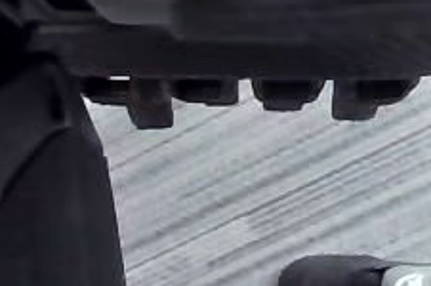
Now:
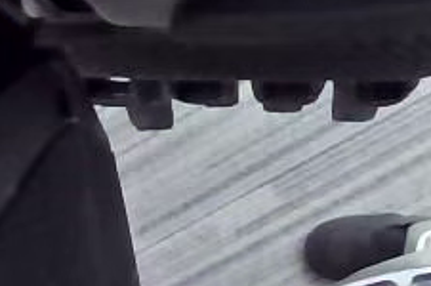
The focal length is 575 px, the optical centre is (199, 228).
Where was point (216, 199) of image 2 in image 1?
[189, 229]
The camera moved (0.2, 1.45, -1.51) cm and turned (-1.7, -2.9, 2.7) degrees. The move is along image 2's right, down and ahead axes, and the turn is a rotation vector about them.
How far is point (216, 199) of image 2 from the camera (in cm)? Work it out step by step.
In image 1: (189, 229)
Lens distortion: small
Corrected for the turn = (189, 229) rotated by (1.7, 2.9, -2.7) degrees = (218, 212)
Disparity in y = 212 - 199 = 13 px
Pixels from centre = 212 - 228 = -16 px
Depth = (focal length × move down - pixels from centre × move ahead) / disparity = (575 × 1.45 - (-16) × (-1.51)) / 13 = (833.75 - 24.16) / 13 = 809.59 / 13 = 62.3 cm
